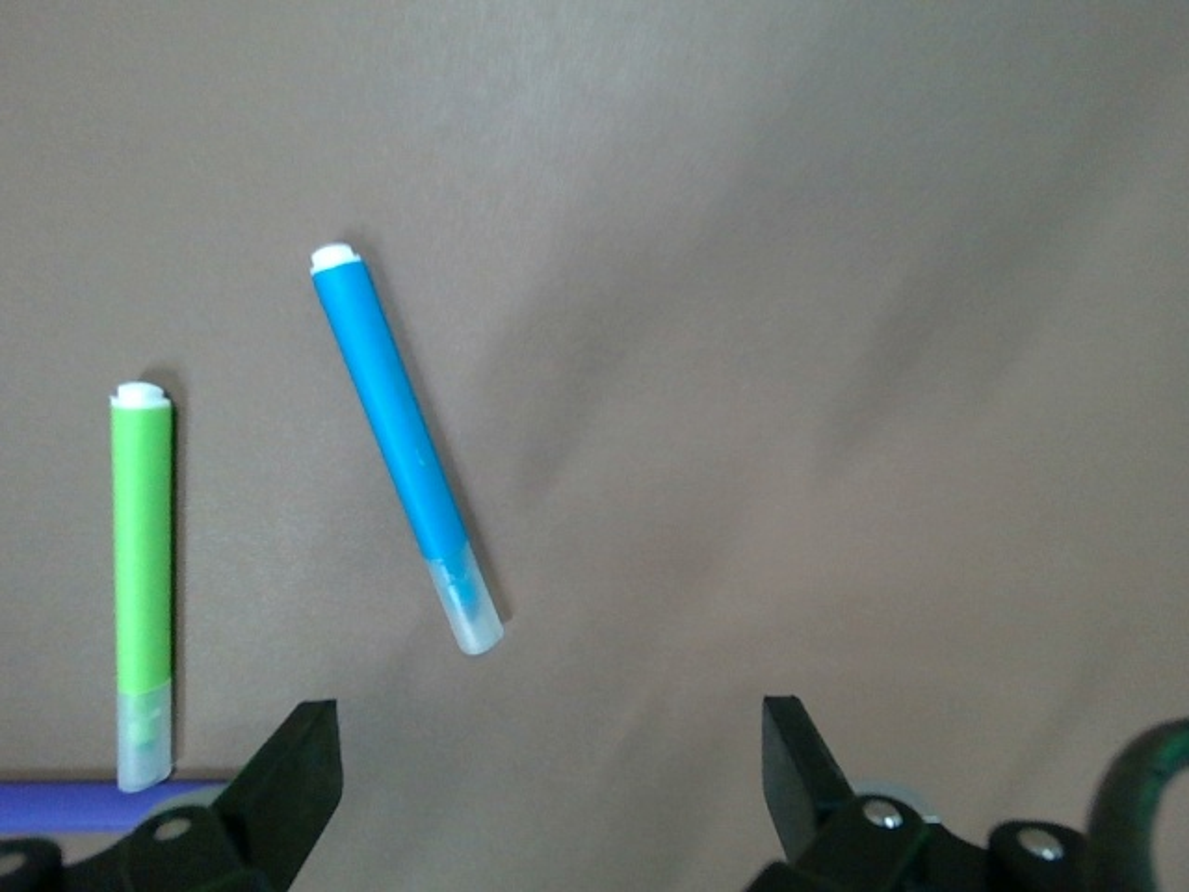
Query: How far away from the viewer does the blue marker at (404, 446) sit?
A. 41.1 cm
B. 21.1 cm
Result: B
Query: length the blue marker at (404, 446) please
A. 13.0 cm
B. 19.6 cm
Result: A
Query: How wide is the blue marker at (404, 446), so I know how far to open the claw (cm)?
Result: 1.6 cm
